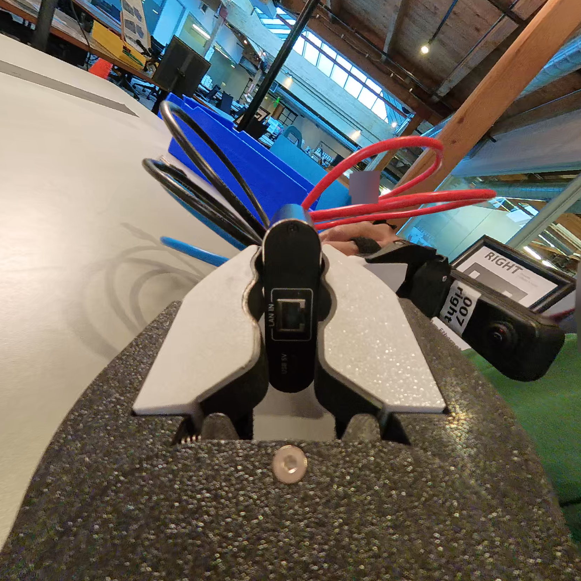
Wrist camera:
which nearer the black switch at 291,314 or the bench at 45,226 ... black switch
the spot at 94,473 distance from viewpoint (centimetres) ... 5.5
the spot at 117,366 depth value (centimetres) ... 7.3
